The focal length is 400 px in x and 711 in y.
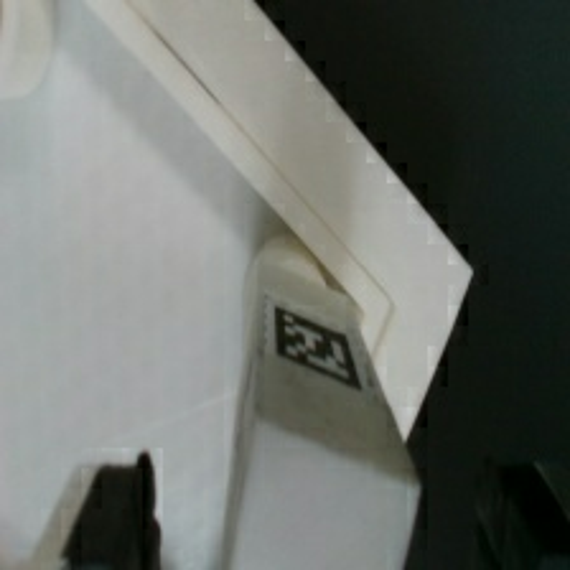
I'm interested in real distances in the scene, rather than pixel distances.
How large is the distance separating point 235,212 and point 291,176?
0.108ft

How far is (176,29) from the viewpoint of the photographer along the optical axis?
0.397ft

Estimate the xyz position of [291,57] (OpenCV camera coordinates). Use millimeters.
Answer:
(1, -39, 125)

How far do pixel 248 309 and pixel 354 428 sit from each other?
76 millimetres

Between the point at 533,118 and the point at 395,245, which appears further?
the point at 533,118

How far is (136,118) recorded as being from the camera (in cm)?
14.7

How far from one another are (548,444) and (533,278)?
0.046 metres

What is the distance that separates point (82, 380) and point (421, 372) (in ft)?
0.421

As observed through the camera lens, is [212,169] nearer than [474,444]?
Yes

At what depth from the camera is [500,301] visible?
0.173 m

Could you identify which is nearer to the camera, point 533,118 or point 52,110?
point 52,110

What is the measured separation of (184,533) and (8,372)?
0.077 metres

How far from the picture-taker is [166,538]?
6.69 inches

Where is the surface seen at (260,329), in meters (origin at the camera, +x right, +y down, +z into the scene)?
(-0.007, 0.007, 0.095)

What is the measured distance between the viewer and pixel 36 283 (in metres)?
0.151

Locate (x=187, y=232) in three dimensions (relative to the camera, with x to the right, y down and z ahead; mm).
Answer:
(-39, -10, 154)

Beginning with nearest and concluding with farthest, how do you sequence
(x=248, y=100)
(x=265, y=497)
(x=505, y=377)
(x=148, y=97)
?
(x=265, y=497) → (x=248, y=100) → (x=148, y=97) → (x=505, y=377)

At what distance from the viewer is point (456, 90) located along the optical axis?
160mm

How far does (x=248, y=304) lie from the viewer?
0.148 metres

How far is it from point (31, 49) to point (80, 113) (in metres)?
0.020

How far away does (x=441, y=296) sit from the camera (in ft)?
0.461

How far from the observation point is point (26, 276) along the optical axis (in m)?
0.150

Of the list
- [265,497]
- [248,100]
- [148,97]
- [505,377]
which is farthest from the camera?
[505,377]
